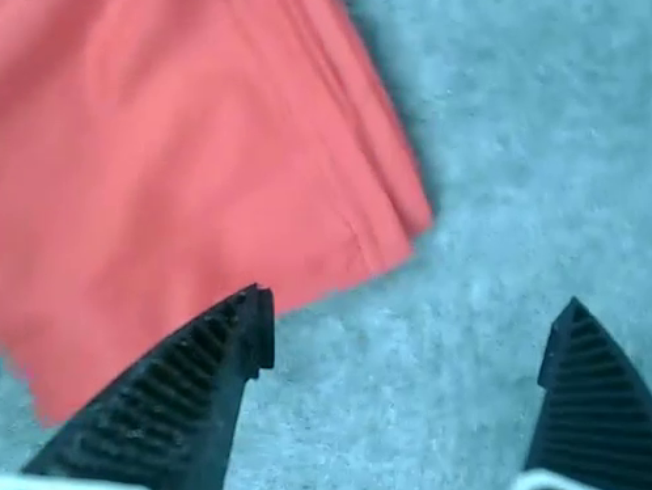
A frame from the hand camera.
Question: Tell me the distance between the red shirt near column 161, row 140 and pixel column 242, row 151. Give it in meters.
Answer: 0.030 m

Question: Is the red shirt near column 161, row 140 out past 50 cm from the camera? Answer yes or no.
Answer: No

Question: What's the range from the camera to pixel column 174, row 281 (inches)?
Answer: 9.1 in

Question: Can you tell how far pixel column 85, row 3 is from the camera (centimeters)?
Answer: 20.6 cm

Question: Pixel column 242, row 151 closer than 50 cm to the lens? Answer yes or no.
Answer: Yes

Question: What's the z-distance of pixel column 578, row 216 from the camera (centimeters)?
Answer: 21.5 cm

